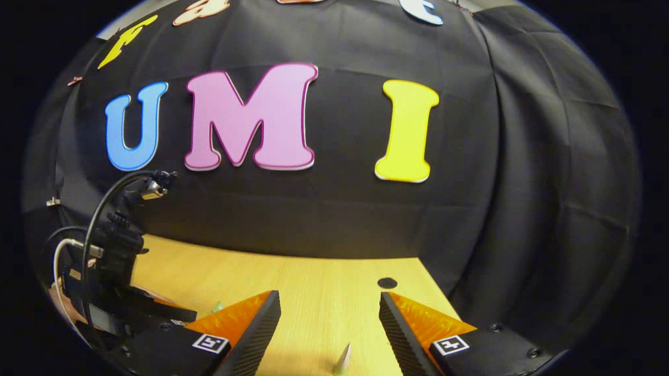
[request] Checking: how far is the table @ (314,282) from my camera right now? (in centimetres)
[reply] 47.4 cm
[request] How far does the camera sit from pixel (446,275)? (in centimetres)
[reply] 63.5 cm
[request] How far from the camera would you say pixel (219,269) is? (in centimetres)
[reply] 49.5 cm
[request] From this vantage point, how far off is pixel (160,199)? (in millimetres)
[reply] 497 mm
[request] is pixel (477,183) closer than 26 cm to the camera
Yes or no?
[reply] no
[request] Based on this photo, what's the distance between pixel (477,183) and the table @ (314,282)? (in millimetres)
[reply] 584 mm
